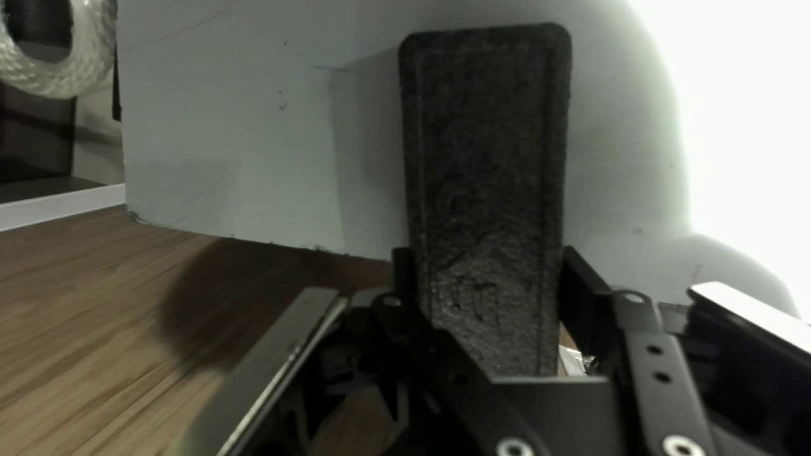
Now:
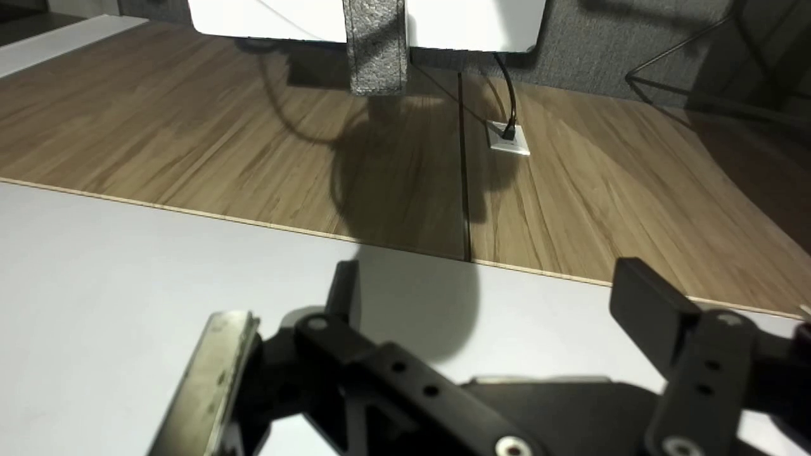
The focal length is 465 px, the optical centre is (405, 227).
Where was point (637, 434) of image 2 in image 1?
on the gripper
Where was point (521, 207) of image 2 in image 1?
out of view
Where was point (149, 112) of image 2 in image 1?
[116, 303]
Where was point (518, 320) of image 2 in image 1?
out of view
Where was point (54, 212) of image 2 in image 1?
out of view
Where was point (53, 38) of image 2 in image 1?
[55, 203]
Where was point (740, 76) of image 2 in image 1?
out of view
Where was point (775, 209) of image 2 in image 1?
out of view
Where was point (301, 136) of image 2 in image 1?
hidden
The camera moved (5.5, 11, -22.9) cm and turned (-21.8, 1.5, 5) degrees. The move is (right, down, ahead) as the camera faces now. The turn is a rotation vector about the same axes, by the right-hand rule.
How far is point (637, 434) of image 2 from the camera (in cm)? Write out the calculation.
Match in image 1: it moves with the camera, so can't triangulate
Estimated depth ≈ 8.3 cm
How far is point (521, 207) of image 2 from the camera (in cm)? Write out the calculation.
Match in image 1: out of view, so can't triangulate
Estimated depth ≈ 74.6 cm
